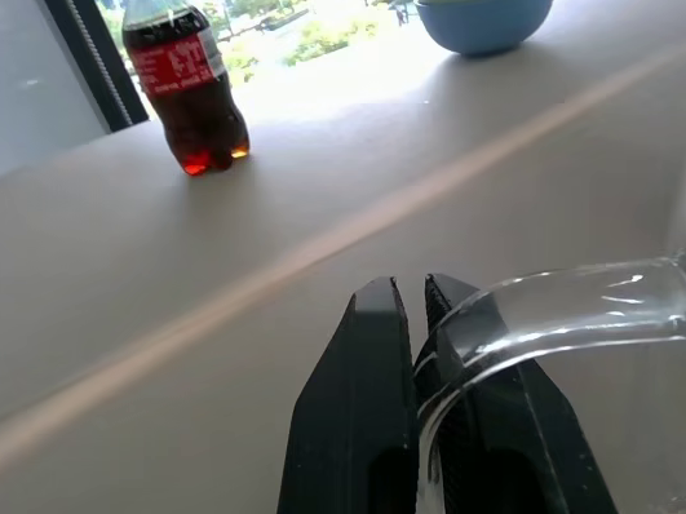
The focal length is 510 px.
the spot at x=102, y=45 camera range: 26.5 inches
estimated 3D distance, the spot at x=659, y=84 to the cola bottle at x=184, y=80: 11.9 inches
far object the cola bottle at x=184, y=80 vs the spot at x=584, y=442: the cola bottle at x=184, y=80
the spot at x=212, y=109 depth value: 13.4 inches
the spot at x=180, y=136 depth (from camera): 13.8 inches
